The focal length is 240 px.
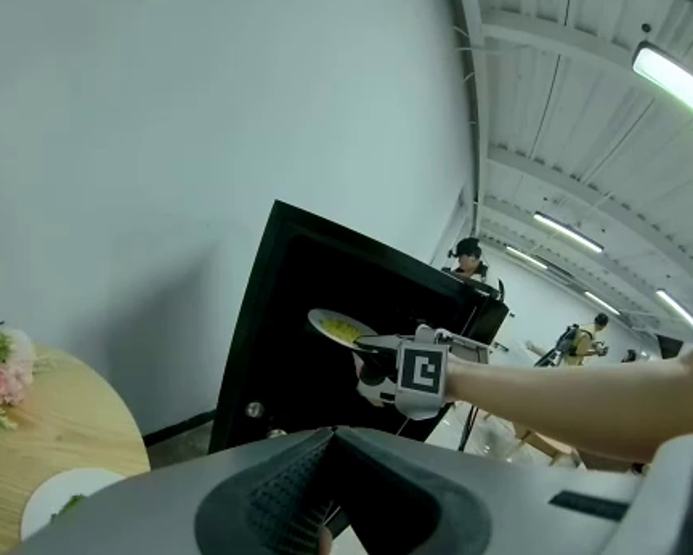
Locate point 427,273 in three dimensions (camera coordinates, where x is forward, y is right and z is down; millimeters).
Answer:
(378, 128, -8)

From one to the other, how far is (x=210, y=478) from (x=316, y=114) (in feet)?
3.20

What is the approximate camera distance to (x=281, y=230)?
31.6 centimetres

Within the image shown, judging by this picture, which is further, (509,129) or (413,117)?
(509,129)

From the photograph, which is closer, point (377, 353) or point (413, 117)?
point (377, 353)

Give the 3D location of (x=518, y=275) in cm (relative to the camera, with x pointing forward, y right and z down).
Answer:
(506.5, 399.8, -14.9)

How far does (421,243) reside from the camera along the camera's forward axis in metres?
2.60

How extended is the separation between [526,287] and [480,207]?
7.198 ft

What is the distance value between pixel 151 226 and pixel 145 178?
11.9 cm

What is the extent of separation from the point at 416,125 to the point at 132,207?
1.57m

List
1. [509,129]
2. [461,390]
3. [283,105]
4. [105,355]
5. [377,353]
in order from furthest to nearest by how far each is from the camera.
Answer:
1. [509,129]
2. [283,105]
3. [105,355]
4. [377,353]
5. [461,390]

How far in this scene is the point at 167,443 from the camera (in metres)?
0.73

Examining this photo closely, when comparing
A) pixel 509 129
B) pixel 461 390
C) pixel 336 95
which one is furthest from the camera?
pixel 509 129

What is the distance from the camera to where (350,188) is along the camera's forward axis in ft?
3.76

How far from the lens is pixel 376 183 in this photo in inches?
52.03

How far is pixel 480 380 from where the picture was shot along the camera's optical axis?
0.24 meters

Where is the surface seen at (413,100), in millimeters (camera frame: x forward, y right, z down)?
(1259, 391, -1034)

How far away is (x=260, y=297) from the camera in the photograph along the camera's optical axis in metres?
0.33

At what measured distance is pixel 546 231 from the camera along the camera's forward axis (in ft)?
12.90

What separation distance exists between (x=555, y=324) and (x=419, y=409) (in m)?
6.26

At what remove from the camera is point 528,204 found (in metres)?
3.60

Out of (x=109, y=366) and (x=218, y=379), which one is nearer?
(x=109, y=366)

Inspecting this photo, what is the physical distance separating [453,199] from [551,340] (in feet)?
13.94
